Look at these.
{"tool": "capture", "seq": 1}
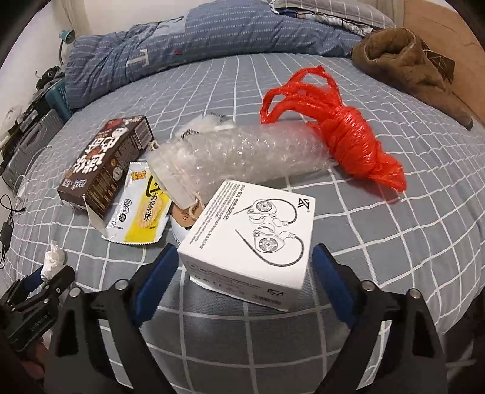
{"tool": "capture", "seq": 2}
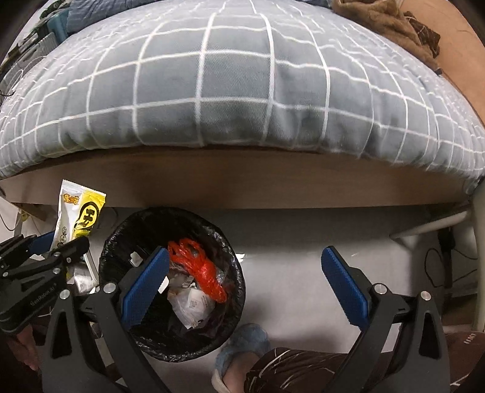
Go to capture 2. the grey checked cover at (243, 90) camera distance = 11.1 centimetres.
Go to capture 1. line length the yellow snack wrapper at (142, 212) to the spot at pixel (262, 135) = 14.4 centimetres.
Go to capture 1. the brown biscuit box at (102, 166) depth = 16.8 centimetres.
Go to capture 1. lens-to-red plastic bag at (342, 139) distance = 15.8 centimetres.
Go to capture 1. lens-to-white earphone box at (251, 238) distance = 10.2 centimetres.
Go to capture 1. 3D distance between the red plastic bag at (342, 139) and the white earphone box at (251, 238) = 13.2 centimetres.
